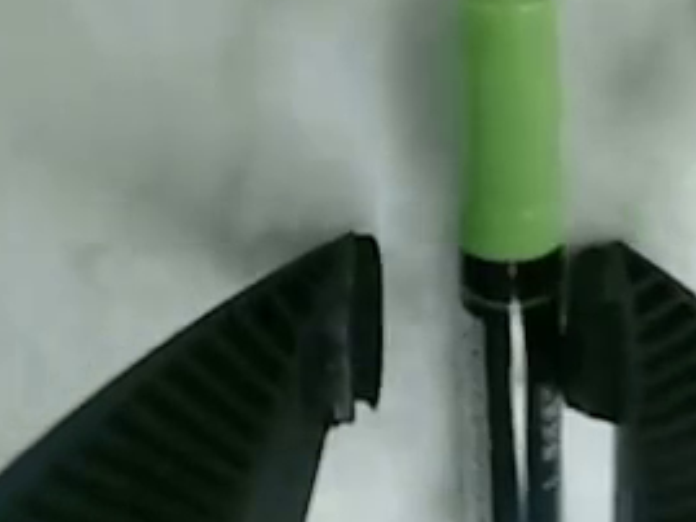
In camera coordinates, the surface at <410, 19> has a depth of 0.121 m.
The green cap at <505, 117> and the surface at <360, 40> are 0.018 m apart.
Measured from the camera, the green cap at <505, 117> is 0.120 m away.
